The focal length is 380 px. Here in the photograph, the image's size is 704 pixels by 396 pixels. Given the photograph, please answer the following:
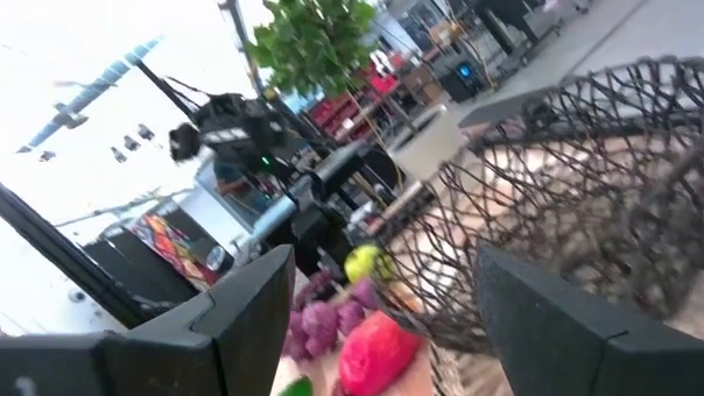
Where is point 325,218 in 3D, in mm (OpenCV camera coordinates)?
(-50, 39, 729)

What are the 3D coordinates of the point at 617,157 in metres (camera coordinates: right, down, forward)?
(0.286, -0.043, 0.407)

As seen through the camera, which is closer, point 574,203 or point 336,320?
point 574,203

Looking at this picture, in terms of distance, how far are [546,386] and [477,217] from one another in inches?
20.32

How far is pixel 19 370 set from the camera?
0.04 metres

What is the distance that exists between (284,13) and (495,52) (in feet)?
15.03

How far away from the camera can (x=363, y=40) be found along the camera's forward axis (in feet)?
2.02

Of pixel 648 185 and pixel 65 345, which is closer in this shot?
pixel 65 345

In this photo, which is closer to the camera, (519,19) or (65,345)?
(65,345)

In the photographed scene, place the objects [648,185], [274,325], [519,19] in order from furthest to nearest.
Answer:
1. [519,19]
2. [648,185]
3. [274,325]

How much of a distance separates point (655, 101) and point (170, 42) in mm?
4385

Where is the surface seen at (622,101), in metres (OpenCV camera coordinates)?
(0.269, -0.095, 0.374)

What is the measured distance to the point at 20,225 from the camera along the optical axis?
62.1cm

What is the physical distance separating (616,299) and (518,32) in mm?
4959

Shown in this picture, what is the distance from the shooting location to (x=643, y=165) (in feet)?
1.20

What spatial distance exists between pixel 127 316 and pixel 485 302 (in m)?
0.75

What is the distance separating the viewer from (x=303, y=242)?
2.423ft

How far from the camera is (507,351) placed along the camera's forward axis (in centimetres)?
8.9

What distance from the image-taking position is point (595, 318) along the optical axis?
6.4 cm

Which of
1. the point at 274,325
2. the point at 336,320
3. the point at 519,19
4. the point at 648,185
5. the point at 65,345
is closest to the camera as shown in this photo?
the point at 65,345

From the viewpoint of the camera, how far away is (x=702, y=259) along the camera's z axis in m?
0.25

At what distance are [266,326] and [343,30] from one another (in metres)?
0.60

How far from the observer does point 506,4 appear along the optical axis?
4.38 m
